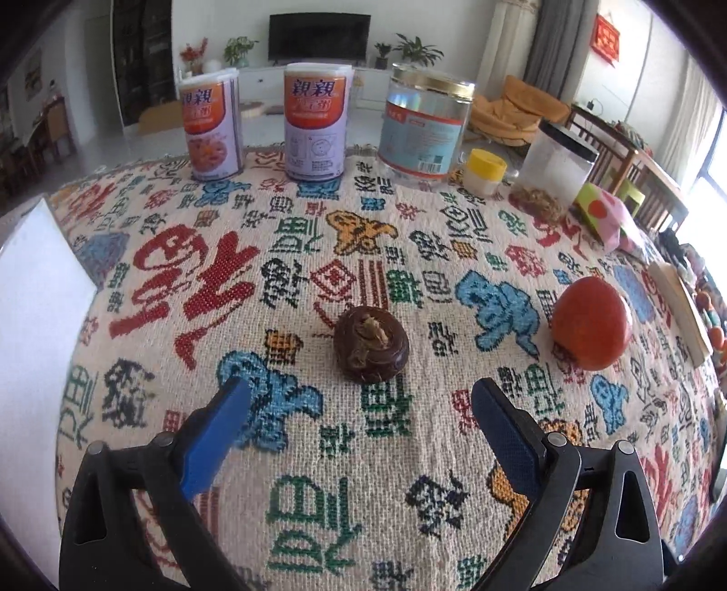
Prompt: Measured side to side, is the small dark brown wrinkled fruit at (x=369, y=339) larger than 0.02 m? Write 1 for yes and 0 for no.
Response: 1

Prompt: Quick check: how far is the small dark brown wrinkled fruit at (x=369, y=339) from the round red-orange fruit at (x=591, y=323) (metres)?
Response: 0.144

